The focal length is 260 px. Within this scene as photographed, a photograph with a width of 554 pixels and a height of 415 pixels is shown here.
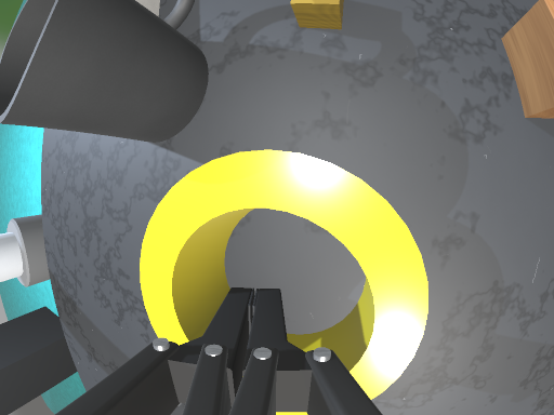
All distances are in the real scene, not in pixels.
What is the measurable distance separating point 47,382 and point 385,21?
7.537ft

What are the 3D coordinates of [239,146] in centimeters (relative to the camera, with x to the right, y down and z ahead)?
(-1.9, -3.2, 13.0)

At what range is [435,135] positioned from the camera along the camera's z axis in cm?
10.4

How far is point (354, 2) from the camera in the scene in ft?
0.346

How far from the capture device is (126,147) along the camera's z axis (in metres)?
0.153

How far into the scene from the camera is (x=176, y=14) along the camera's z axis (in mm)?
105

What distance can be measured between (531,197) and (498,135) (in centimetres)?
3.9

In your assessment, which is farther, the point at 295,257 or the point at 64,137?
the point at 64,137

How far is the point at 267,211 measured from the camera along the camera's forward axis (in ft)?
0.426

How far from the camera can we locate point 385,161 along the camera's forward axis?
0.112 m

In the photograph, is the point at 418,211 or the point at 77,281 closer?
the point at 418,211

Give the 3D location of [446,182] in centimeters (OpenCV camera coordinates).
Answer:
(8.1, -1.2, 10.5)

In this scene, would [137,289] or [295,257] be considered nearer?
[295,257]

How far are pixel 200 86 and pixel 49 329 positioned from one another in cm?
222.6

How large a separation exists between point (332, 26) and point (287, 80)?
3.9 cm

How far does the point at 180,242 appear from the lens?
0.089 m

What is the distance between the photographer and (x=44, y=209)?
0.196 m
